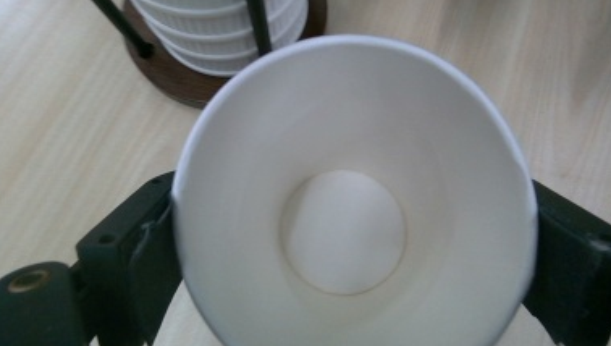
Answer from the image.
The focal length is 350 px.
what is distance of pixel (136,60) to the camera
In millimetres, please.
About 175 mm.

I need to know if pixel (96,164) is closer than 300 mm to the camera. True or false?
True.

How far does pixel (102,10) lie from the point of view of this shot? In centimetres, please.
About 14.0 cm.

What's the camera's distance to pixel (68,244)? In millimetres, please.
About 162 mm.

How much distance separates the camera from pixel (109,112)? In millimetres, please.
About 177 mm.

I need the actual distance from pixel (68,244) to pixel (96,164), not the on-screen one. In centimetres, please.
About 4.0 cm.

